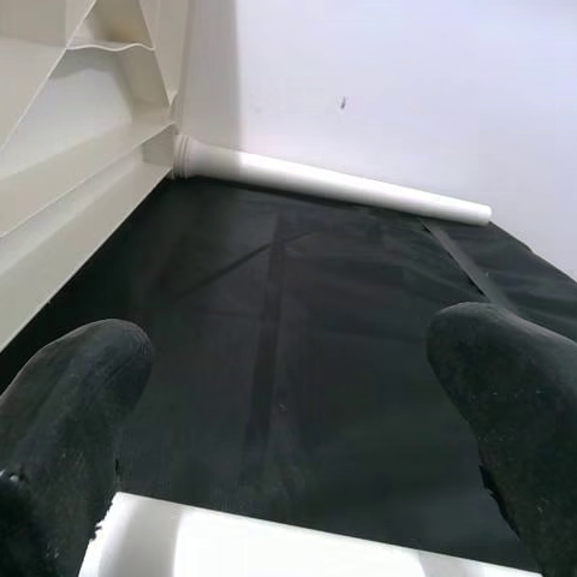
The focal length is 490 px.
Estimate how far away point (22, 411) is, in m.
0.063
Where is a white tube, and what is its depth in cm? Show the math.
Location: (197, 159)
Edge pixels: (176, 154), (476, 224)
Apparent size = √((476 − 176)² + (224 − 154)²) = 308 px
True size ≈ 41.4 cm
Depth = focal length × true size / apparent size = 490 × 41.4 / 308 = 65.9 cm
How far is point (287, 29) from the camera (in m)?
0.550
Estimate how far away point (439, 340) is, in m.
0.101
